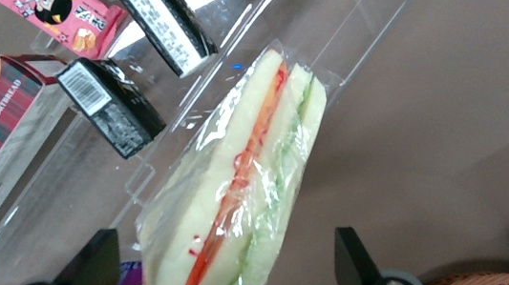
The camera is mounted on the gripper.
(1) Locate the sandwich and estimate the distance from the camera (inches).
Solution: (241,210), 6.4 inches
